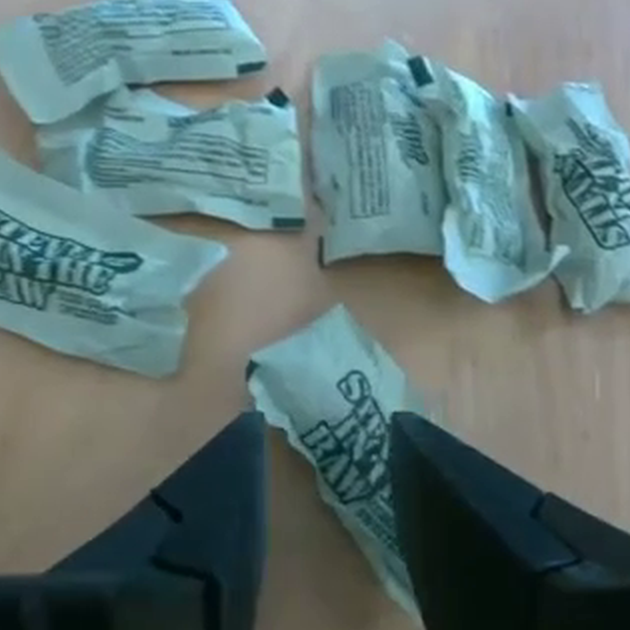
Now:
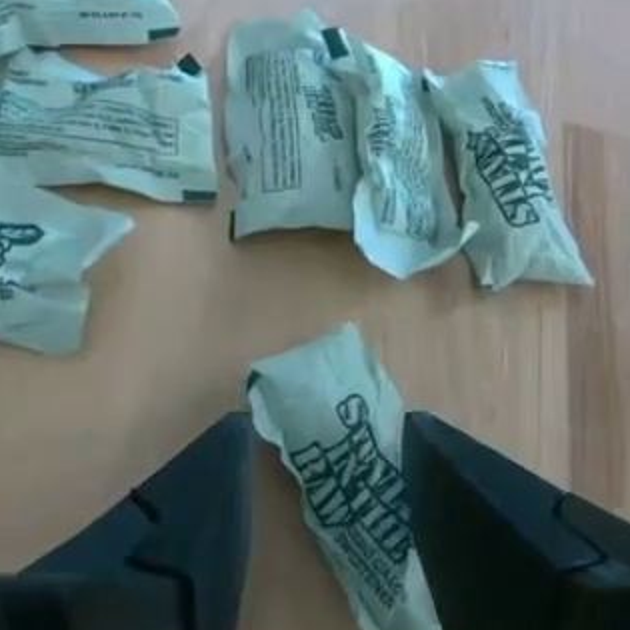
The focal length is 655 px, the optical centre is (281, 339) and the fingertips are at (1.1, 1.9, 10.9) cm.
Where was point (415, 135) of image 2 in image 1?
[500, 159]
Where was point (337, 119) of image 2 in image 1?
[422, 145]
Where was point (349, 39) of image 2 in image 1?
[433, 66]
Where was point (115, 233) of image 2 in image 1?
[210, 260]
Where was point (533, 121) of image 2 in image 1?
[620, 141]
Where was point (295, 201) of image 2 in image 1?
[383, 226]
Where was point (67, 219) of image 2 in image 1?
[164, 247]
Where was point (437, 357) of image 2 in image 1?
[528, 380]
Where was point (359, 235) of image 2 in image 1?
[448, 259]
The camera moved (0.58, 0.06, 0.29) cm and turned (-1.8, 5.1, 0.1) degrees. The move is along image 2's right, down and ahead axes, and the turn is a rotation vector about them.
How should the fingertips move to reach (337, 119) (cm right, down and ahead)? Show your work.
In image 1: (422, 145)
Lens distortion: small
Corrected for the turn = (422, 145) rotated by (1.8, -5.1, -0.1) degrees = (363, 125)
Shift in x = 363 - 337 = 26 px
Pixels from centre = 363 - 281 = 82 px
Depth = (focal length × move right - pixels from centre × move ahead) / shift = (655 × 0.58 - 82 × 0.29) / 26 = (379.9 - 23.78) / 26 = 356.12 / 26 = 13.7 cm
Right of the camera = (x - centre x) × depth / focal length = (337 - 281) × 13.7 / 655 = 1.2 cm
Down from the camera = (y - centre y) × depth / focal length = (119 - 339) × 13.7 / 655 = -4.6 cm
Offset = (right, down, depth) - fingertips = (1.2, -4.6, 13.7) - (1.1, 1.9, 10.9) = (0.1, -6.5, 2.8) cm
If I closed now, would that point be between the fingertips? no
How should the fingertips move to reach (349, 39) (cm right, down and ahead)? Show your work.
In image 1: (433, 66)
Lens distortion: small
Corrected for the turn = (433, 66) rotated by (1.8, -5.1, -0.1) degrees = (374, 46)
Shift in x = 374 - 349 = 25 px
Pixels from centre = 374 - 281 = 93 px
Depth = (focal length × move right - pixels from centre × move ahead) / shift = (655 × 0.58 - 93 × 0.29) / 25 = (379.9 - 26.97) / 25 = 352.93 / 25 = 14.1 cm
Right of the camera = (x - centre x) × depth / focal length = (349 - 281) × 14.1 / 655 = 1.5 cm
Down from the camera = (y - centre y) × depth / focal length = (39 - 339) × 14.1 / 655 = -6.5 cm
Offset = (right, down, depth) - fingertips = (1.5, -6.5, 14.1) - (1.1, 1.9, 10.9) = (0.4, -8.4, 3.2) cm
If I closed now, would that point be between the fingertips? no
